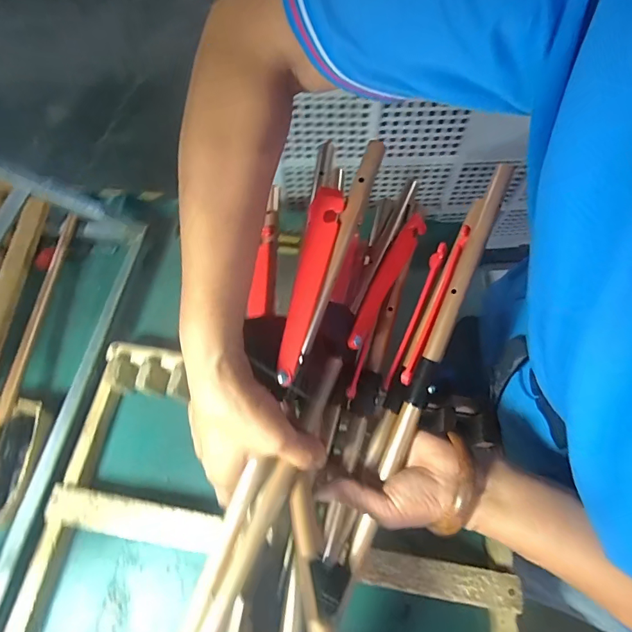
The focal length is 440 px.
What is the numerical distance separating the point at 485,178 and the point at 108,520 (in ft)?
2.584

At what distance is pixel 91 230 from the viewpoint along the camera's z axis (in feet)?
2.197

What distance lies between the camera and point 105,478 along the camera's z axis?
1.785 feet

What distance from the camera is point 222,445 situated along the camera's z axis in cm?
31.8

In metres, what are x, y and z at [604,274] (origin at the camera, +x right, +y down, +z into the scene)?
(0.144, -0.022, 0.217)

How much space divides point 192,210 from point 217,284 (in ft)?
0.168

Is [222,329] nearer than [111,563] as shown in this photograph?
Yes

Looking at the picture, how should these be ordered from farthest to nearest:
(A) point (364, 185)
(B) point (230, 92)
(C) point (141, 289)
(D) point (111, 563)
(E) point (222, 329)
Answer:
1. (C) point (141, 289)
2. (D) point (111, 563)
3. (A) point (364, 185)
4. (E) point (222, 329)
5. (B) point (230, 92)

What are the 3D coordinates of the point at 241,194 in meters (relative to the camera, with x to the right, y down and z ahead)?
(-0.048, -0.080, 0.273)

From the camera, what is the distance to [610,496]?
0.266 m

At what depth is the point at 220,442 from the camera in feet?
1.038

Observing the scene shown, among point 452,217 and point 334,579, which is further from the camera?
point 452,217

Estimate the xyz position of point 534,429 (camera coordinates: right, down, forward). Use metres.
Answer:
(0.196, 0.099, 0.406)

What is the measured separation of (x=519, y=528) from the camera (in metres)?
0.332

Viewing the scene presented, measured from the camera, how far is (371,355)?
40.2cm

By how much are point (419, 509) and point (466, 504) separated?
0.116 ft

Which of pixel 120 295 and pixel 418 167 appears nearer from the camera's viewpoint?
pixel 120 295

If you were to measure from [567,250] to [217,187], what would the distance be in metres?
0.204

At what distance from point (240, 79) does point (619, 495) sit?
322 millimetres

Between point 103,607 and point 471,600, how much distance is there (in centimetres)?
38.7

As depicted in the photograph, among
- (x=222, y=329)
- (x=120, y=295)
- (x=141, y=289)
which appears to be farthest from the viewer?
(x=141, y=289)

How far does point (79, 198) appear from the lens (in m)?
0.616

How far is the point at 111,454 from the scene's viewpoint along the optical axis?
55.5 cm
